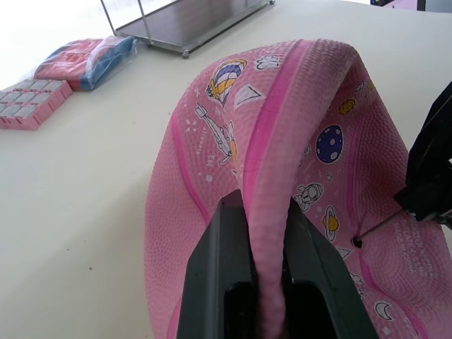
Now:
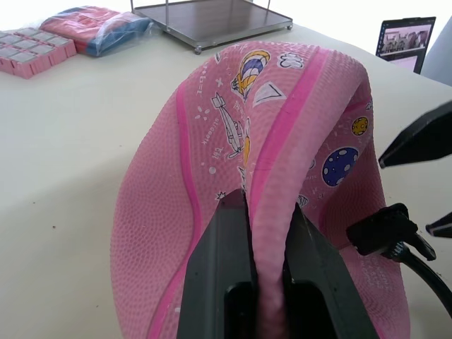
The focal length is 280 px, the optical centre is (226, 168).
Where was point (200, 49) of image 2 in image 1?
[187, 53]
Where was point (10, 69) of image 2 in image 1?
[18, 126]
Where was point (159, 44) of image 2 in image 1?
[148, 58]
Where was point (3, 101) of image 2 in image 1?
[19, 158]
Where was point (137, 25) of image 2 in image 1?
[121, 47]
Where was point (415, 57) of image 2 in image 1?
out of view
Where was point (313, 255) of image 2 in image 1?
on the gripper
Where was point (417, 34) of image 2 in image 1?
out of view
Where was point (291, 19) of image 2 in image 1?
out of view
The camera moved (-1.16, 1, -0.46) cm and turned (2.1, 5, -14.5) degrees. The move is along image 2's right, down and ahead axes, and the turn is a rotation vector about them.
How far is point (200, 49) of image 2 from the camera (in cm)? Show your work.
Same point in image 1: (187, 53)
Lens distortion: small
Corrected for the turn = (187, 53) rotated by (-2.1, -5, 14.5) degrees = (192, 54)
Shift in x = 192 - 200 = -8 px, too small to triangulate
Depth by eye: about 45.7 cm
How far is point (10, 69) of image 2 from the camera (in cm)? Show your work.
Same point in image 1: (18, 126)
Lens distortion: too large to triangulate
Depth by eye: about 34.0 cm
